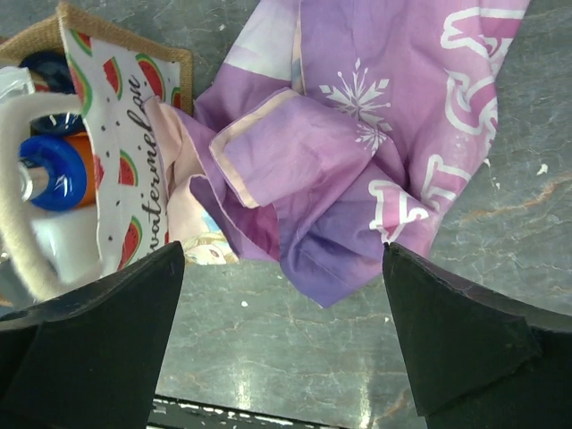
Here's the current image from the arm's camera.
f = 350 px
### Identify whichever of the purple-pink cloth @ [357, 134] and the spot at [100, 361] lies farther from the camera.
The purple-pink cloth @ [357, 134], I'd say.

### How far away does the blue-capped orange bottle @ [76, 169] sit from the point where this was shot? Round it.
About 10 inches.

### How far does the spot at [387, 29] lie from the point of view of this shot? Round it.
The camera is 11 inches from the spot at [387, 29].

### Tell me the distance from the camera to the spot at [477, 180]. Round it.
13 inches.

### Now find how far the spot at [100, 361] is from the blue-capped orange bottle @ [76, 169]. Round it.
It comes to 8 inches.

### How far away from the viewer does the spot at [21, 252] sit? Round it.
It's 5 inches away.

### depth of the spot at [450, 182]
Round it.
It's 10 inches away.

